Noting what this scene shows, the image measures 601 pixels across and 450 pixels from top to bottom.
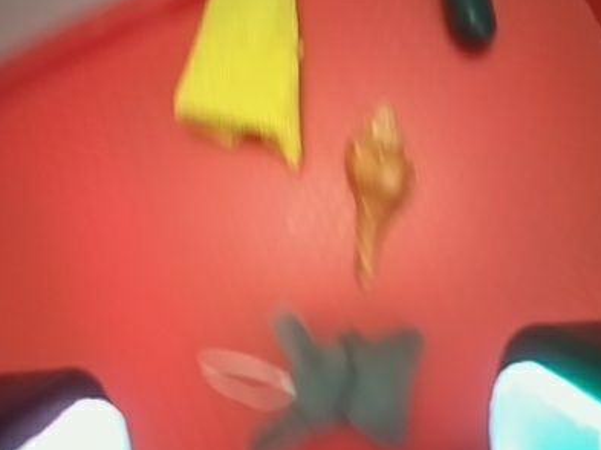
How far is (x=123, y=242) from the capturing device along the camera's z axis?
27.3cm

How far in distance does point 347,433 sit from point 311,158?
5.53 inches

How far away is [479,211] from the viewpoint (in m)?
0.25

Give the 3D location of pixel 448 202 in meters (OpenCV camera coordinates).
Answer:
(0.076, -0.011, 0.256)

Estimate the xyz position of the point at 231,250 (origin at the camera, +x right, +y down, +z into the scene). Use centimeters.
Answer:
(-3.6, 1.3, 26.6)

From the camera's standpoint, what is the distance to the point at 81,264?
27.5cm

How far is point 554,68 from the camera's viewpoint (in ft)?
0.85

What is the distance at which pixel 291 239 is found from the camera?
26.3 cm

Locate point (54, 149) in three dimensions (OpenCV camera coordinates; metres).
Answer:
(-0.140, -0.043, 0.285)

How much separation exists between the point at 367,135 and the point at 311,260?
6.9cm

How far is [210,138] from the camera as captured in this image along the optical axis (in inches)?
10.83

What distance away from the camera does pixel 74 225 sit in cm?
27.8

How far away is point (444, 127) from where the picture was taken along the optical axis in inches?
10.30

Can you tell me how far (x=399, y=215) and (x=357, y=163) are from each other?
3.7 centimetres

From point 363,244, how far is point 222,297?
0.08 meters

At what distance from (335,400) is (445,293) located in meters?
0.08

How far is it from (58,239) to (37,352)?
62mm

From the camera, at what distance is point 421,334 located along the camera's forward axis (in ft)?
0.77
